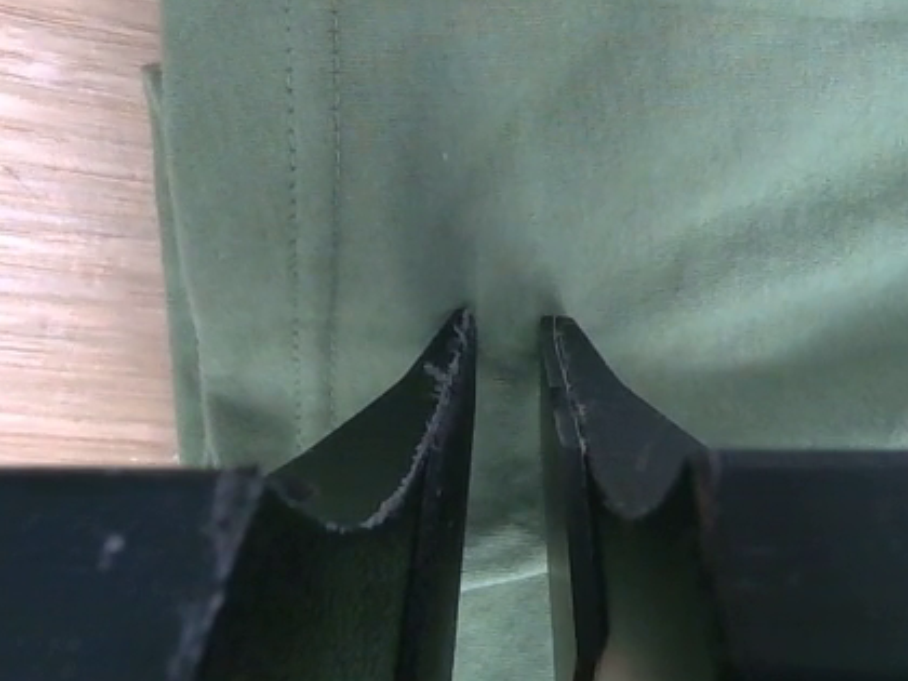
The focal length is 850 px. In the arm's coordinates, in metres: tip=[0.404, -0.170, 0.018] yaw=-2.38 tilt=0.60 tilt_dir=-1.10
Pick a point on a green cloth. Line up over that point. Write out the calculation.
Green cloth: at (809, 83)
Going straight down, the gripper lands at: (510, 330)
Gap right in the picture ≈ 0.052 m
Gap up in the picture ≈ 0.042 m
Picture right, in the arm's axes = (cos(yaw), sin(yaw)) = (cos(-2.38), sin(-2.38)) = (-0.724, -0.690)
Picture up, in the arm's axes = (-sin(yaw), cos(yaw)) = (0.690, -0.724)
Move = gap right × picture right + gap up × picture up = 0.052 × (-0.724, -0.690) + 0.042 × (0.690, -0.724) = (-0.009, -0.066) m
Target = tip + move = (0.404, -0.170) + (-0.009, -0.066) = (0.395, -0.236) m
Length of the move = √((-0.009)² + (-0.066)²) = 0.067 m
Lined up before moving (within 0.02 m)? 0.067 ≥ 0.02, so no
